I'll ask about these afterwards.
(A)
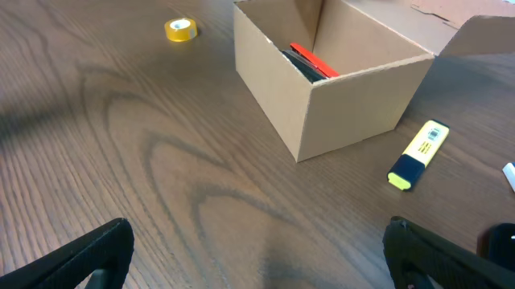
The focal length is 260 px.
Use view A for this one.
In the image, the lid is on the right.
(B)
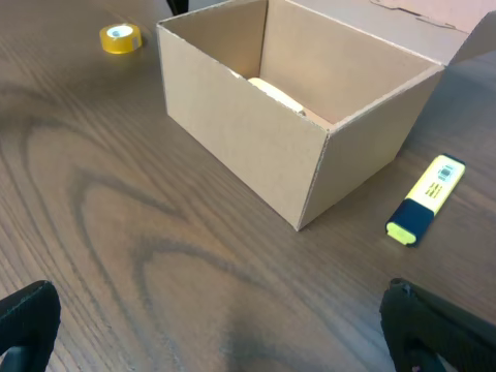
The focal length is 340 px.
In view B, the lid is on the right.
